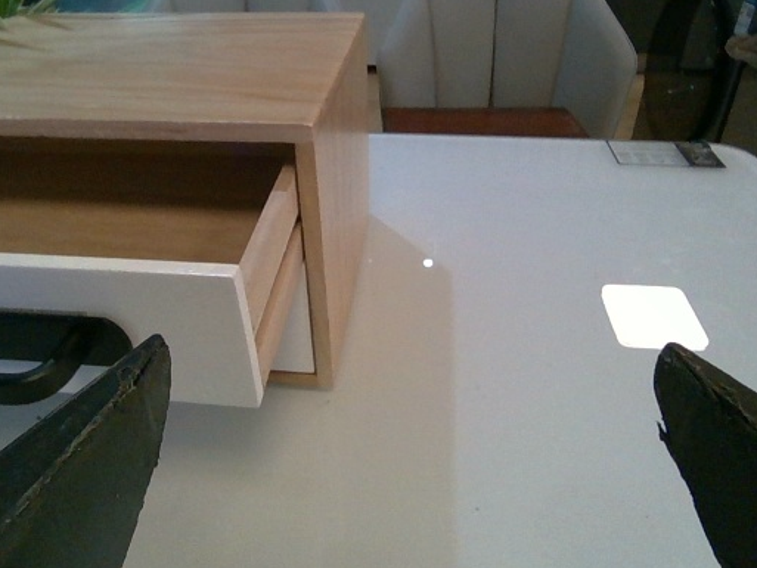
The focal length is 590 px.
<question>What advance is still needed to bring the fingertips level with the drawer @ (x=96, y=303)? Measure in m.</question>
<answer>Estimated 0.124 meters.</answer>
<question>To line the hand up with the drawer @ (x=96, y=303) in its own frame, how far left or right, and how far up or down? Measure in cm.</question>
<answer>The gripper should go 12.2 centimeters to the left and 8.3 centimeters down.</answer>
